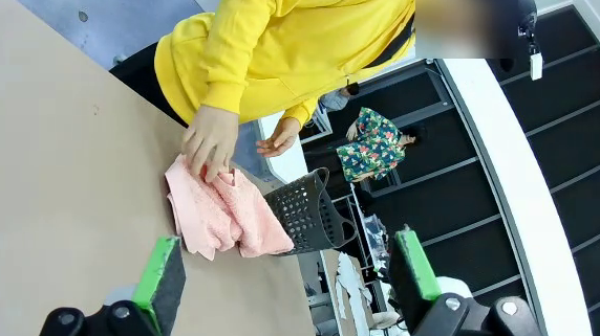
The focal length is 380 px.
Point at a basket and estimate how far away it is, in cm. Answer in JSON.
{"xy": [301, 204], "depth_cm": 101.7}
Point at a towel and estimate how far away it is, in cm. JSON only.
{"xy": [219, 215], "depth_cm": 78.2}
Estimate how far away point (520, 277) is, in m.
3.721
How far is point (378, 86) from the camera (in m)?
5.222
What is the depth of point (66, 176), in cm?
47.6
